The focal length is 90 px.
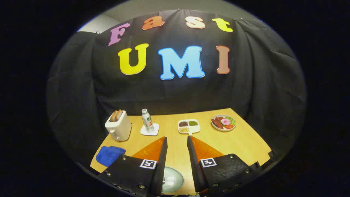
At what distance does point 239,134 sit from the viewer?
43.9cm

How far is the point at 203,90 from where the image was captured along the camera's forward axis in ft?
2.26

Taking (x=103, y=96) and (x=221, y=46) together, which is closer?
(x=221, y=46)

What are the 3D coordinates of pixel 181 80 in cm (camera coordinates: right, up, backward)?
(2.7, 16.6, -64.6)

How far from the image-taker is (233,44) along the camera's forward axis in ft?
1.63

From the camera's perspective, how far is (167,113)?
77.4cm

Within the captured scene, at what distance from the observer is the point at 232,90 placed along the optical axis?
0.69 meters

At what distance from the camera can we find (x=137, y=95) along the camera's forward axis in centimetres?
67.8

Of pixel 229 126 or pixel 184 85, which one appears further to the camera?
pixel 184 85

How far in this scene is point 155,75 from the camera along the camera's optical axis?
2.013ft

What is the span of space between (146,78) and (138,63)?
152 mm

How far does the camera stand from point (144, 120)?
1.697 ft

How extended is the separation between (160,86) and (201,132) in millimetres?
482

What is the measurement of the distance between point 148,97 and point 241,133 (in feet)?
2.58

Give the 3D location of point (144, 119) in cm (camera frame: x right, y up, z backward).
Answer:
(-20.7, -13.7, -51.5)

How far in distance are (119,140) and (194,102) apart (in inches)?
26.64

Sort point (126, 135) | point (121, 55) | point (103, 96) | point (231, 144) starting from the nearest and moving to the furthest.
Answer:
point (231, 144), point (126, 135), point (121, 55), point (103, 96)
